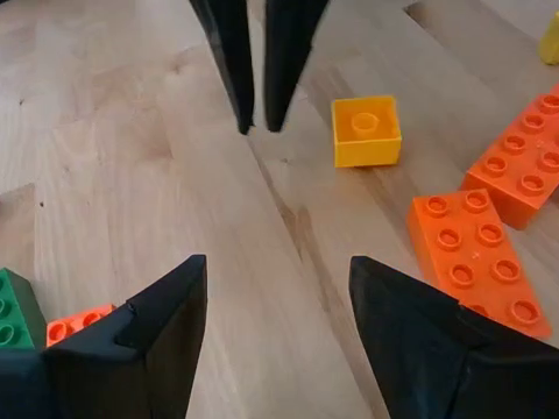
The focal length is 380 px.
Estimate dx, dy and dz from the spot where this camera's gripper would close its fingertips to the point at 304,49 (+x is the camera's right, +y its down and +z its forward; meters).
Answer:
(0.009, -0.079, 0.030)

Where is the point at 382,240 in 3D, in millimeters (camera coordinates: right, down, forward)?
(49, 15, 186)

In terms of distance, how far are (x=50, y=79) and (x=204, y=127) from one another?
6.20 inches

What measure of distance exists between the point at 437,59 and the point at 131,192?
0.209 meters

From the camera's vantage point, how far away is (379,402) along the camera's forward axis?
0.149 meters

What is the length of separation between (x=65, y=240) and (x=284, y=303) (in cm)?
13.2

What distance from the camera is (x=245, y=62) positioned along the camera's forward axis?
0.446 feet

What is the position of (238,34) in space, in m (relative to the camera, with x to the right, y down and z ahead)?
(-0.015, -0.061, 0.130)

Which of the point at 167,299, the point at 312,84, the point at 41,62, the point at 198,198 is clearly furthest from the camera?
the point at 41,62

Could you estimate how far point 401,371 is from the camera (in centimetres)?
8.1

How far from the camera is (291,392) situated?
0.505 feet

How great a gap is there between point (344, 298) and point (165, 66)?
0.217 metres

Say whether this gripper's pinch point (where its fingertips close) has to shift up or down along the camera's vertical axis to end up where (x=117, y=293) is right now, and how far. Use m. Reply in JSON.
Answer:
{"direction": "down", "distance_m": 0.023}

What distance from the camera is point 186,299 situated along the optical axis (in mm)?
80

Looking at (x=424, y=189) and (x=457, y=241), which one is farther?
(x=424, y=189)

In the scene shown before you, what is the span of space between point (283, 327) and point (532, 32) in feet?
0.792

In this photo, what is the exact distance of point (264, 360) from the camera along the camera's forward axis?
0.162 meters

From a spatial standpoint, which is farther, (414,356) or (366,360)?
(366,360)

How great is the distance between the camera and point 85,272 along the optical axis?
7.62 inches

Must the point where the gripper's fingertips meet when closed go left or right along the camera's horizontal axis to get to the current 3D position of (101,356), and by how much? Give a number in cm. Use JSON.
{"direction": "left", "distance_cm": 2.6}

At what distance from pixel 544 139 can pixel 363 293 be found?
14.1 cm

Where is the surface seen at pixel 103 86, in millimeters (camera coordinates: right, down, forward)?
(-135, -94, 278)

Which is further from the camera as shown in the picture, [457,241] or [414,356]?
[457,241]

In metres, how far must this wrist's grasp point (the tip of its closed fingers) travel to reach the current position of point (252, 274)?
0.076

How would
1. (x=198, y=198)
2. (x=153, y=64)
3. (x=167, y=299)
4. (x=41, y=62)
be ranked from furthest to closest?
(x=41, y=62) → (x=153, y=64) → (x=198, y=198) → (x=167, y=299)

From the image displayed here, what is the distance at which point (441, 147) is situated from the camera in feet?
0.694

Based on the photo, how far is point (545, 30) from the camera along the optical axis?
25.0cm
